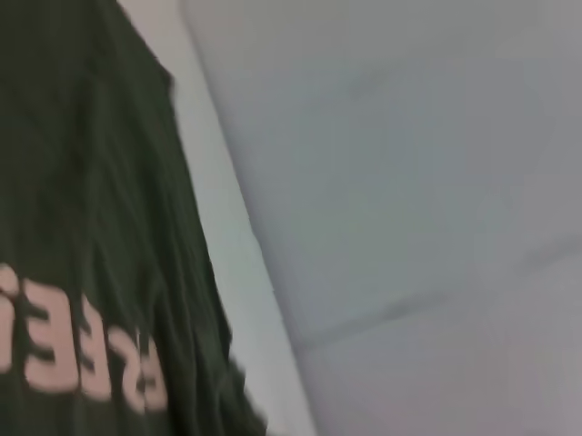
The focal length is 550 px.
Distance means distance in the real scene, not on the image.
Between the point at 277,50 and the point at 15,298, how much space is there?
884mm

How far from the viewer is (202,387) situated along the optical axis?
16.42 inches

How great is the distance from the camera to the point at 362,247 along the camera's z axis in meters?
0.93

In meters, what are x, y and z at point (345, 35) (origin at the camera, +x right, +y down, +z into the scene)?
(0.112, -0.344, 1.032)

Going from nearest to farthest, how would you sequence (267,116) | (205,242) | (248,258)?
(205,242)
(248,258)
(267,116)

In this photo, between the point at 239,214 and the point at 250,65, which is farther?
the point at 250,65

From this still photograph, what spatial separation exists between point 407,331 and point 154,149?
0.53 m

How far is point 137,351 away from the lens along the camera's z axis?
36.2 centimetres

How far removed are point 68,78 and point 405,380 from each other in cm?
65.4

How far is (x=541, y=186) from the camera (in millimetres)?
883

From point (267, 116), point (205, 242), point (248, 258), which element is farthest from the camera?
point (267, 116)

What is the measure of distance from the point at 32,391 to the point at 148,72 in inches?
19.20

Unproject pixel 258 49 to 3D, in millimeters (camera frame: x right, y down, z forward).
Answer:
(-50, -332, 1072)

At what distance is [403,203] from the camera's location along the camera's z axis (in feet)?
3.06

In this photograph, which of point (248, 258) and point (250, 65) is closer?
point (248, 258)

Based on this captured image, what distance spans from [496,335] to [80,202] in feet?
2.25

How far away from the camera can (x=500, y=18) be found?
3.164 ft

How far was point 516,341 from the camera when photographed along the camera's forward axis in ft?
2.73

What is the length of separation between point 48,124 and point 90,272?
0.351 feet

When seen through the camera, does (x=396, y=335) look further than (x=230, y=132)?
No

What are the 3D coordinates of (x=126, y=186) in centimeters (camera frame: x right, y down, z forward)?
(-12.8, -2.8, 45.3)

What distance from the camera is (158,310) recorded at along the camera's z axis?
1.346 feet

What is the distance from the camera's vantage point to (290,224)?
0.97m
